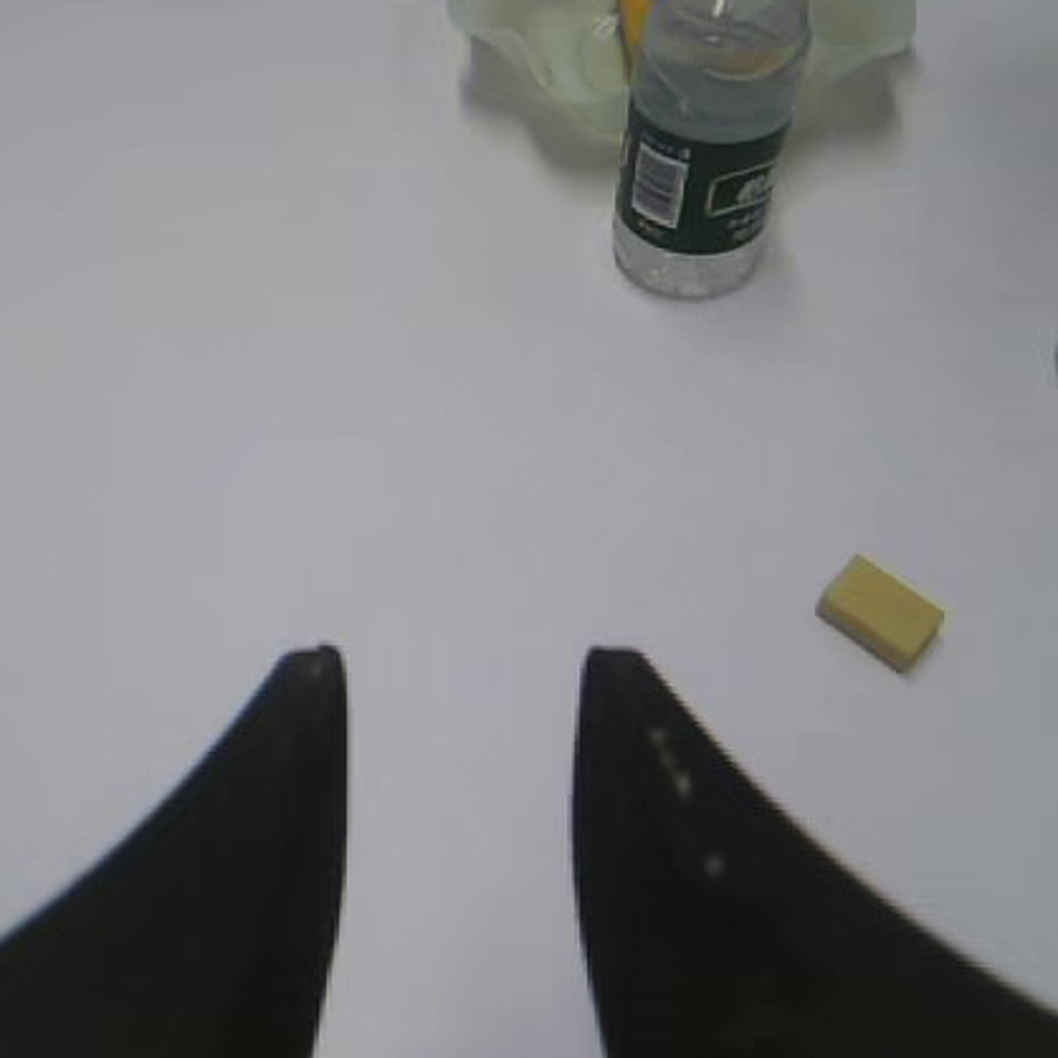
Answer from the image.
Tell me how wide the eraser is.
Something like 0.023 m.
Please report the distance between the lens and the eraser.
About 0.385 m.
